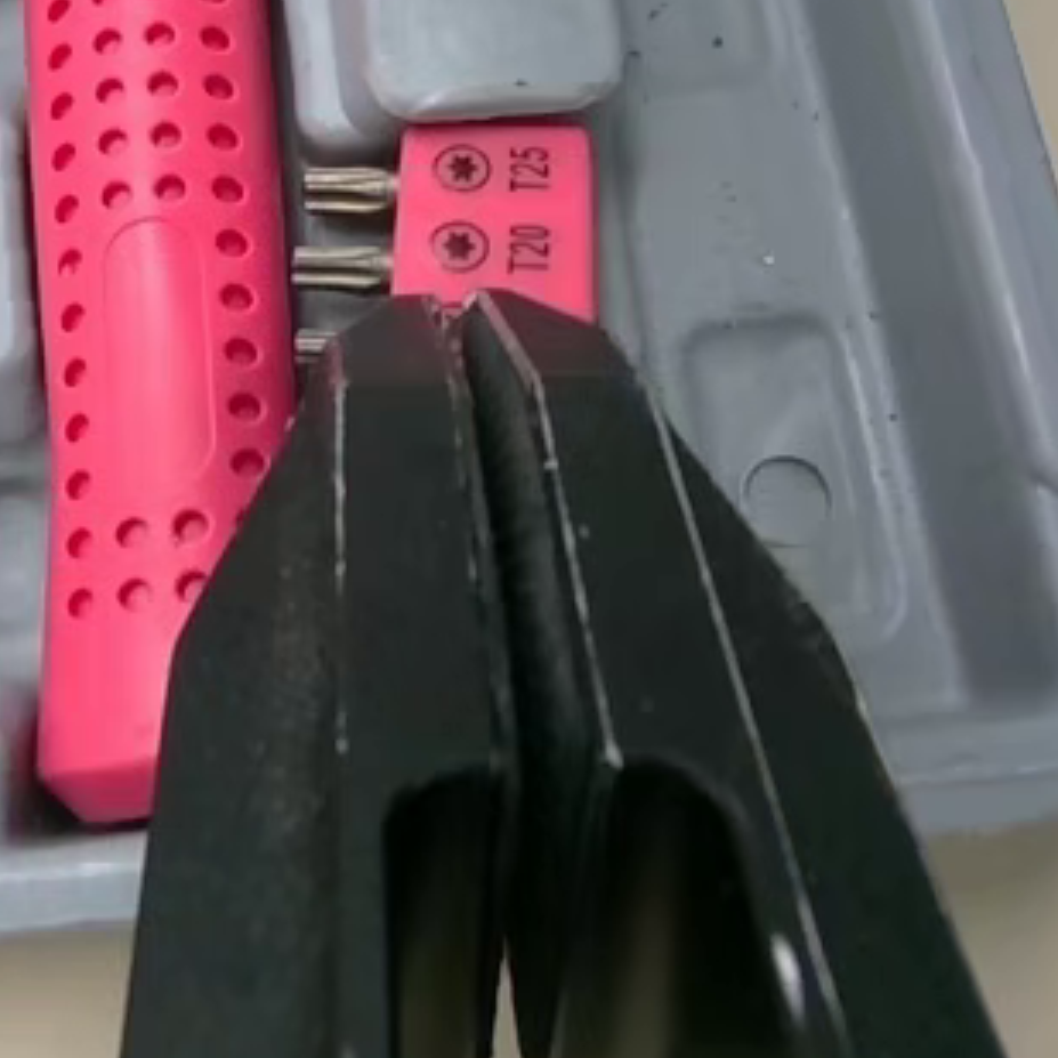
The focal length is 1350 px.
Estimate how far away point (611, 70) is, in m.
0.12
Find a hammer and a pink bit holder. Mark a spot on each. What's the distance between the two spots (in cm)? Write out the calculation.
Hammer: at (155, 196), depth ~ 11.2 cm
Pink bit holder: at (484, 210), depth ~ 11.5 cm
Offset across the image ~ 2.8 cm
Depth offset = 11.5 - 11.2 = 0.3 cm
Distance = sqrt(offset across the image**2 + depth offset**2) = sqrt(2.8**2 + 0.3**2) = 2.8 cm
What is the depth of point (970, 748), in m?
0.10
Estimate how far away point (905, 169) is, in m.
0.12
